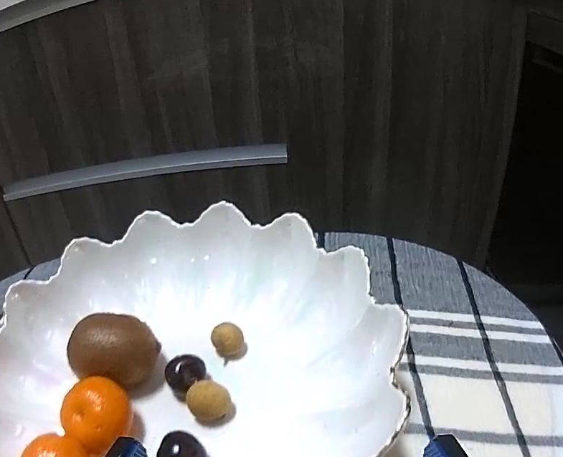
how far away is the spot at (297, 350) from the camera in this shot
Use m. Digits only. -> 0.293
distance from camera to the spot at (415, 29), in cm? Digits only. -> 65.7
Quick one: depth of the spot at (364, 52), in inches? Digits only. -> 26.9
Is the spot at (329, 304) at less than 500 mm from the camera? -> yes
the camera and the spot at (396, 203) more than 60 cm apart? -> yes
